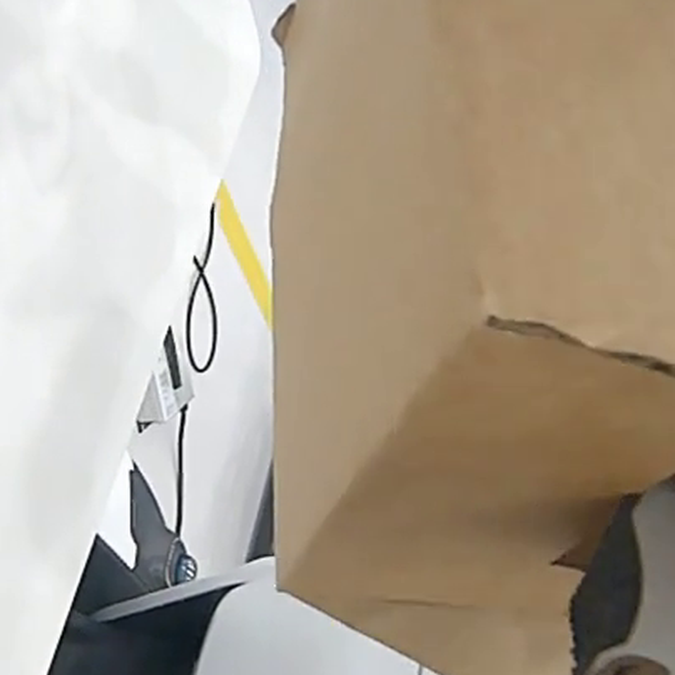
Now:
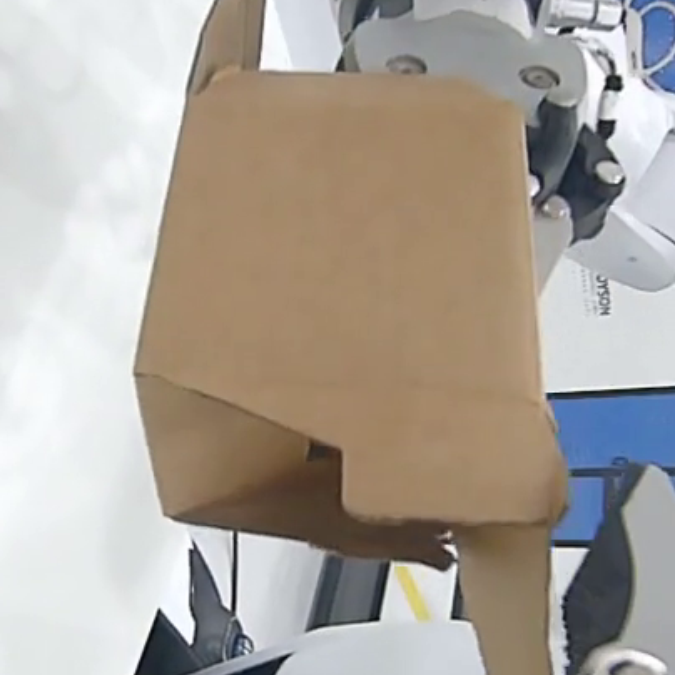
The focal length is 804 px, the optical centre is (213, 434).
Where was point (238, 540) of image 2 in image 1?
[182, 451]
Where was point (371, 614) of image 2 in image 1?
hidden
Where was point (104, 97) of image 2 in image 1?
out of view
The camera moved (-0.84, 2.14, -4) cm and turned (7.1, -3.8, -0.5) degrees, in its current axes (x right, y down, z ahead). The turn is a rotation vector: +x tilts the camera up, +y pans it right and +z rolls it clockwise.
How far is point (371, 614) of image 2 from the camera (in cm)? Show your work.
Match in image 1: hidden, so can't triangulate
Estimated depth ~ 234.8 cm
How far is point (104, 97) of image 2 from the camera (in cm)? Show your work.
Match in image 1: out of view, so can't triangulate
Estimated depth ~ 43.8 cm
